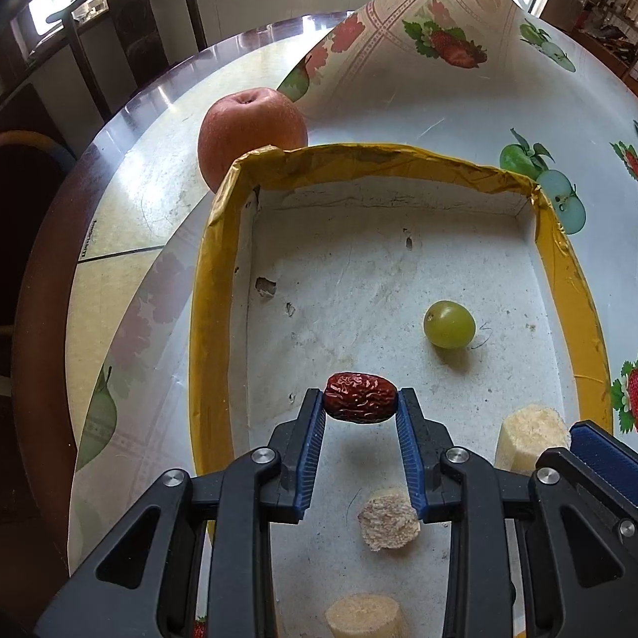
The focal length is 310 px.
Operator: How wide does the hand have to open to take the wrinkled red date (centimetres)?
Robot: 1.9
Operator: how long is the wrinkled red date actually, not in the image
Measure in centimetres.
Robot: 2.8
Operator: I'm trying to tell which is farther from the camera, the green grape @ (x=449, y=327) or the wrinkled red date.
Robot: green grape
